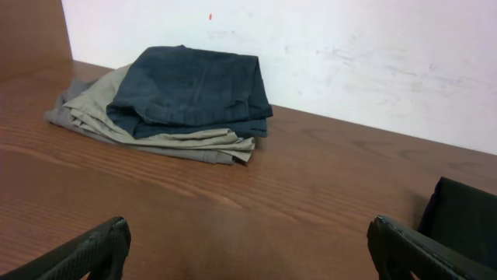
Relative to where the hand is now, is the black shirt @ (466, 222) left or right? right
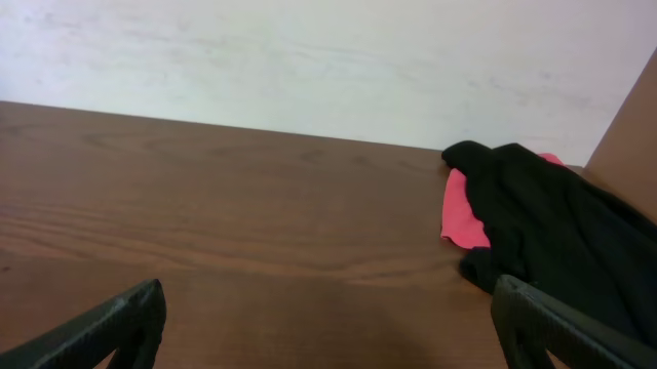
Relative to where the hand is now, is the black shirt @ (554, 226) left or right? right
